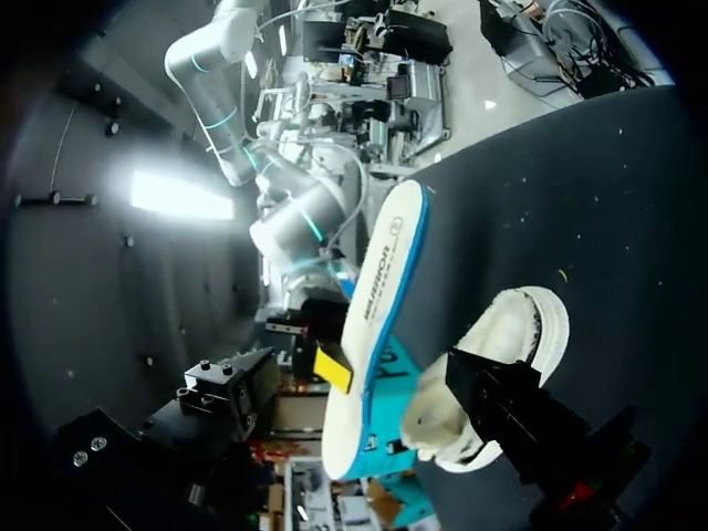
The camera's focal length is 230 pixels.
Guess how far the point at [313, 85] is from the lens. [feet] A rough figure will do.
5 feet

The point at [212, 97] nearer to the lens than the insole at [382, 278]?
no

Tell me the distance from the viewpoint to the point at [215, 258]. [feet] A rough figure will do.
12 feet

